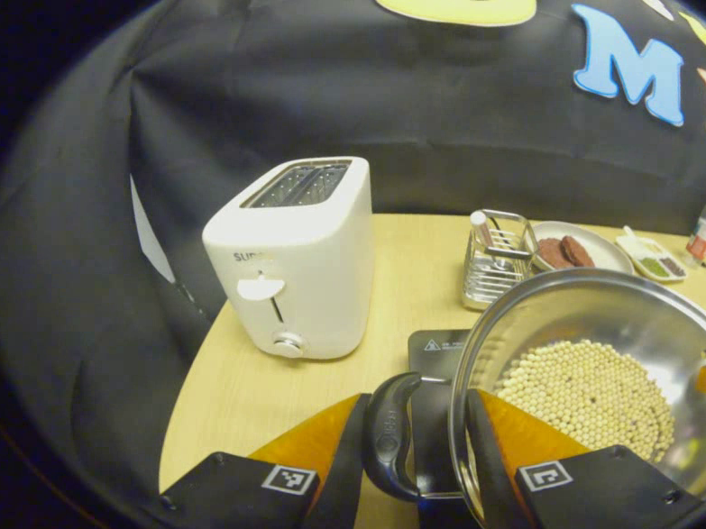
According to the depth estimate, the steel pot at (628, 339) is 0.169 meters from the camera.
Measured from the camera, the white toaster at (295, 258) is 0.242 meters away.
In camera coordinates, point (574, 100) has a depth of 0.359 meters.
